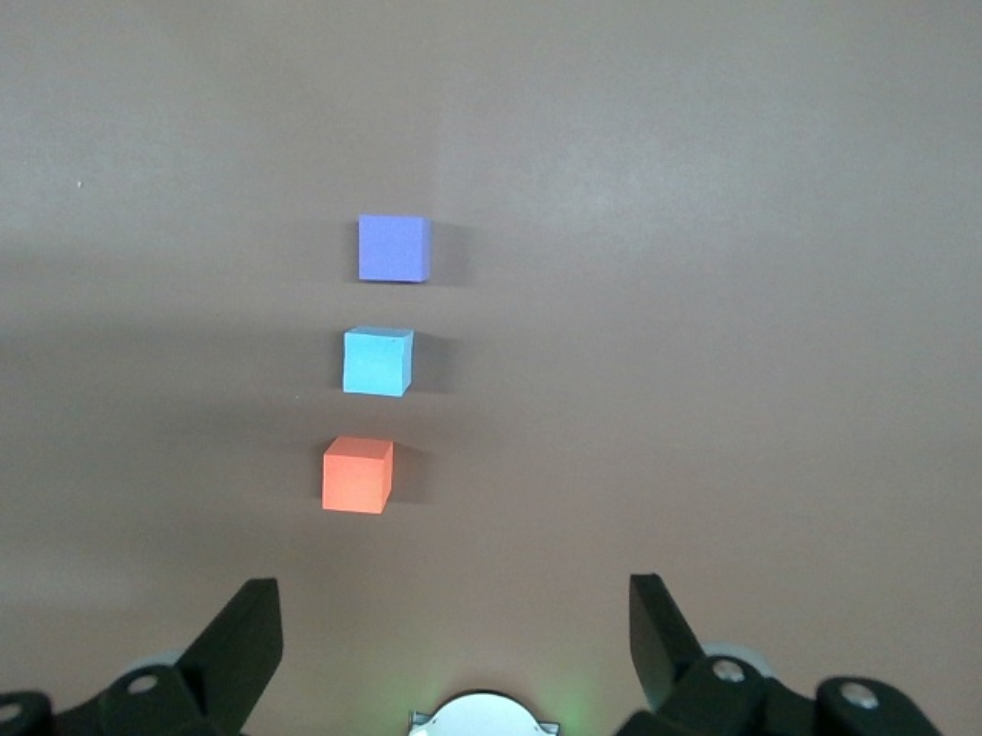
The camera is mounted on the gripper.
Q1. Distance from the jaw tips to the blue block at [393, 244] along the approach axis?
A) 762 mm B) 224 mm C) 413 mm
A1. C)

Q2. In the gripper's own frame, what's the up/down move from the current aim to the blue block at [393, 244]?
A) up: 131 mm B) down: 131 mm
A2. A)

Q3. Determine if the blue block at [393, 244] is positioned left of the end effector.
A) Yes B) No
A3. A)

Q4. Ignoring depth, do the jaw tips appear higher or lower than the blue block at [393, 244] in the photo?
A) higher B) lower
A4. B)

